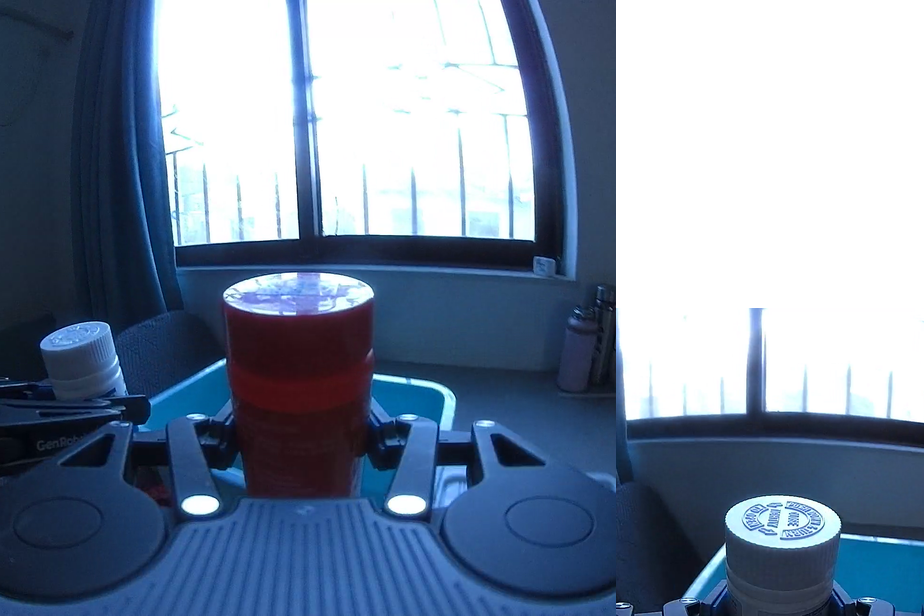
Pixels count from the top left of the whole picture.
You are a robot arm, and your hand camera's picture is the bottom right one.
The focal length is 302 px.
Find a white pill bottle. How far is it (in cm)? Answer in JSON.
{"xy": [781, 578], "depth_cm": 9.2}
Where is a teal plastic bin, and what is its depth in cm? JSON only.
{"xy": [899, 570], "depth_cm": 43.0}
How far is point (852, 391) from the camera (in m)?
0.946
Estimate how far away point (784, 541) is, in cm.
9.1
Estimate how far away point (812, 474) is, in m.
0.885
